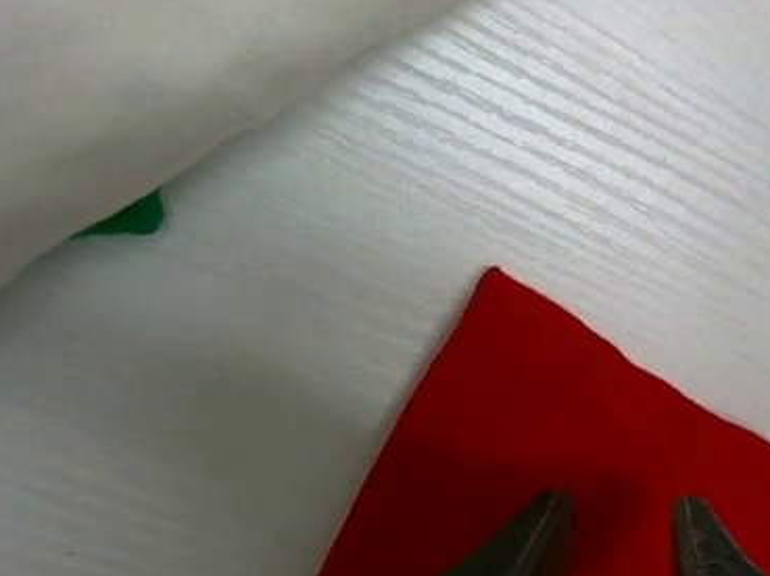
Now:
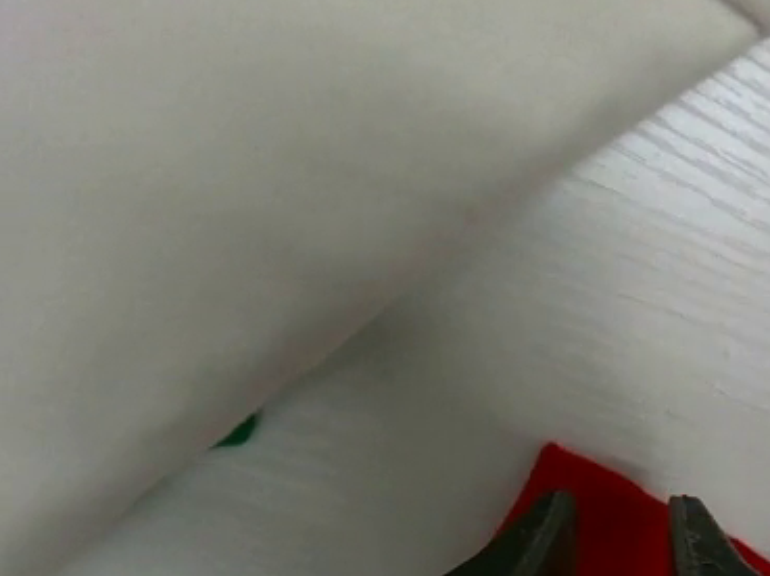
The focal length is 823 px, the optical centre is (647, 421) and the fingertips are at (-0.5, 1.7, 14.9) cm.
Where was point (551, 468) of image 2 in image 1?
[491, 294]
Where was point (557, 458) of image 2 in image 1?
[497, 284]
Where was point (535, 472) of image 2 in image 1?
[475, 299]
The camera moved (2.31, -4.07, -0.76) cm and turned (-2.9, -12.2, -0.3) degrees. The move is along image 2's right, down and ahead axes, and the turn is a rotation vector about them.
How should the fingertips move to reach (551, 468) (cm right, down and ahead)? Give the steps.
Match in image 1: (491, 294)
Lens distortion: small
With the camera's turn undone = (491, 294) rotated by (2.9, 12.2, 0.3) degrees = (668, 253)
Parallax in y = 253 − 468 = -215 px
Pixels from centre = 253 − 421 = -168 px
Depth = (focal length × move down − pixels from centre × move ahead) ÷ parallax = (823 × (-4.07) − (-168) × (-0.76)) ÷ (-215) = (-3349.61 − 127.68) ÷ (-215) = -3477.29 ÷ (-215) = 16.2 cm
Right of the camera = (x − centre x) × depth ÷ focal length = (551 − 647) × 16.2 ÷ 823 = -1.9 cm
Down from the camera = (y − centre y) × depth ÷ focal length = (468 − 421) × 16.2 ÷ 823 = 0.9 cm
Offset = (right, down, depth) − fingertips = (-1.9, 0.9, 16.2) − (-0.5, 1.7, 14.9) = (-1.4, -0.8, 1.3) cm
Would closing now pinch that exact spot? maybe
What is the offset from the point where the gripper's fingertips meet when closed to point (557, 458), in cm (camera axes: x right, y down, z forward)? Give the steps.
Match in image 1: (497, 284)
Lens distortion: small
With the camera's turn undone = (497, 284) rotated by (2.9, 12.2, 0.3) degrees = (674, 243)
Parallax in y = 243 − 458 = -215 px
Pixels from centre = 243 − 421 = -178 px
Depth = (focal length × move down − pixels from centre × move ahead) ÷ parallax = (823 × (-4.07) − (-178) × (-0.76)) ÷ (-215) = (-3349.61 − 135.28) ÷ (-215) = -3484.89 ÷ (-215) = 16.2 cm
Right of the camera = (x − centre x) × depth ÷ focal length = (557 − 647) × 16.2 ÷ 823 = -1.8 cm
Down from the camera = (y − centre y) × depth ÷ focal length = (458 − 421) × 16.2 ÷ 823 = 0.7 cm
Offset = (right, down, depth) − fingertips = (-1.8, 0.7, 16.2) − (-0.5, 1.7, 14.9) = (-1.3, -1.0, 1.3) cm
Would closing now pinch that exact spot? no
